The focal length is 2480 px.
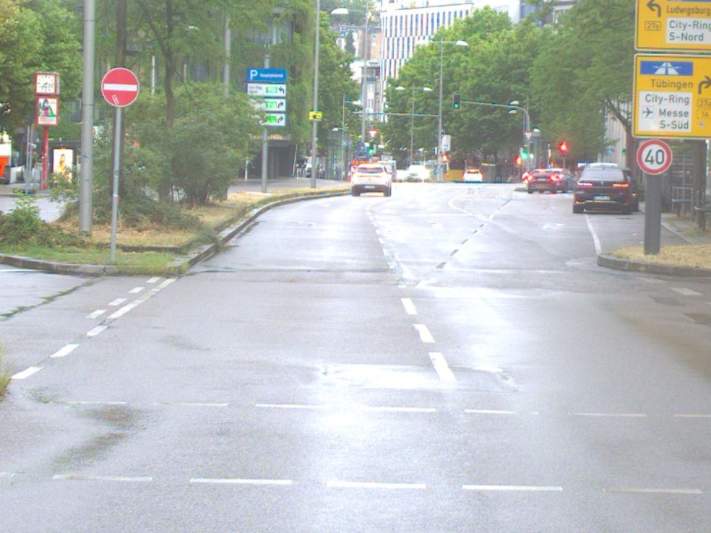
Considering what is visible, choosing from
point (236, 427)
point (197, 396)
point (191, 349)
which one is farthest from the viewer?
point (191, 349)

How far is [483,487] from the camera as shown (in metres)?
12.7

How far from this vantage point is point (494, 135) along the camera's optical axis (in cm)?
4196

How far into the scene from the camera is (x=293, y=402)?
17.1 meters

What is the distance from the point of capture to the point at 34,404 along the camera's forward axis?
1662 centimetres

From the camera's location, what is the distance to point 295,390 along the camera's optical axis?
59.3ft

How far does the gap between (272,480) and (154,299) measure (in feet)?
59.3

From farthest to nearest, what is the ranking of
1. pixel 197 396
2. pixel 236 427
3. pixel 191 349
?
pixel 191 349 → pixel 197 396 → pixel 236 427

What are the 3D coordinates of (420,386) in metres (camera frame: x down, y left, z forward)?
(0.90, -0.49, 18.80)

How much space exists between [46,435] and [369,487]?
278 centimetres

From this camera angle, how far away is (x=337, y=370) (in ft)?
65.1

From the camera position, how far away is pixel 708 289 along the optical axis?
34.5m

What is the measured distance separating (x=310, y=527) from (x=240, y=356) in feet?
33.7

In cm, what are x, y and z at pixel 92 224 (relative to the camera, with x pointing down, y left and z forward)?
(-81, 510, 4809)

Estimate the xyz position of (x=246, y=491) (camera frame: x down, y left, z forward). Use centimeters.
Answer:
(112, 55, 1240)

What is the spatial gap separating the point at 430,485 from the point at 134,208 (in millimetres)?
36009

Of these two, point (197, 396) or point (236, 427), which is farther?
point (197, 396)

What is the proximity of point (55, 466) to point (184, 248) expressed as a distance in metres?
29.1

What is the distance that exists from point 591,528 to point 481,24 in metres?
31.0

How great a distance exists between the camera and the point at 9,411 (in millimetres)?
16158

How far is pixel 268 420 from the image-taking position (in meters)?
15.7
